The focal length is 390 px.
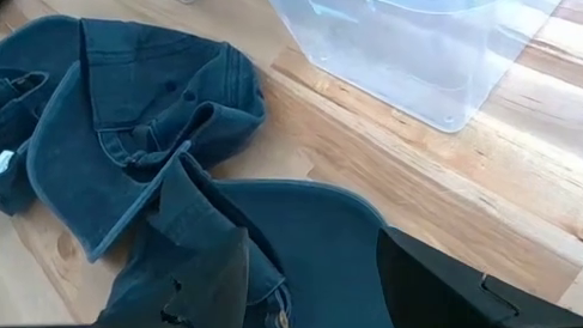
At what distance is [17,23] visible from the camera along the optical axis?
0.544 m

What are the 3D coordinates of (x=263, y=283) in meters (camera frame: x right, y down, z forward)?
(-0.017, 0.073, 0.237)

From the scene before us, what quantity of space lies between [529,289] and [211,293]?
216 mm

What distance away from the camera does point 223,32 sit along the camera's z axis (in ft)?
1.270

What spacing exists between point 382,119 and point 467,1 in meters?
0.157

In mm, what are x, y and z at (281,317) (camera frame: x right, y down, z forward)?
(-6, 91, 228)

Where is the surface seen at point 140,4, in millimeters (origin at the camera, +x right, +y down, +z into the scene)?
(-178, -188, 457)

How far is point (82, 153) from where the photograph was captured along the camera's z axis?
1.136 feet

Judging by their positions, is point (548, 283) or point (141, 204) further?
point (141, 204)

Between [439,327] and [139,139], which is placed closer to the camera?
[439,327]

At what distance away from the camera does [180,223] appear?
0.251 meters

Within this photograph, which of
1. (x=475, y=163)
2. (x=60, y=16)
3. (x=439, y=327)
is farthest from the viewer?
(x=60, y=16)

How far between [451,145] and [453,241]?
0.066m

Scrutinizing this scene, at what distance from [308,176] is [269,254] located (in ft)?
0.235

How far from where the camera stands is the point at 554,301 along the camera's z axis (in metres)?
0.211

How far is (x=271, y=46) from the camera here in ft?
1.173

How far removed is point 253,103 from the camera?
314mm

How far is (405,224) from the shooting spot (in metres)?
0.254

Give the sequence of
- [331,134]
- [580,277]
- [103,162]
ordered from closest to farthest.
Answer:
[580,277]
[331,134]
[103,162]

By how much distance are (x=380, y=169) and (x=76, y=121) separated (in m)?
0.267

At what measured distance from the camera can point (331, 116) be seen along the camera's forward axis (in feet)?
1.007

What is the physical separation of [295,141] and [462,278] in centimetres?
24.0
